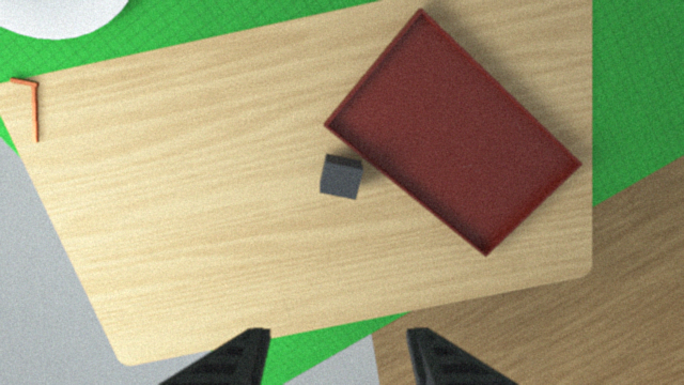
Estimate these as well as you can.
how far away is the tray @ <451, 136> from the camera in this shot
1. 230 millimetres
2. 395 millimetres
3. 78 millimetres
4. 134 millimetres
2
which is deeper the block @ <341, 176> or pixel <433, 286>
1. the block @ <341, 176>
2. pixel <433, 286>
2
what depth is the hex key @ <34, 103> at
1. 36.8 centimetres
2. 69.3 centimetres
1
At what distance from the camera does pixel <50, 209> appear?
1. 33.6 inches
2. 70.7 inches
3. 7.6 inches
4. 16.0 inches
4
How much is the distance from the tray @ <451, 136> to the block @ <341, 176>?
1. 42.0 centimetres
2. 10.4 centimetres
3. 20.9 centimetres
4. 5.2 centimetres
2
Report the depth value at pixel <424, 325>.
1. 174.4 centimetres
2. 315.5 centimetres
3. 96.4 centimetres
3
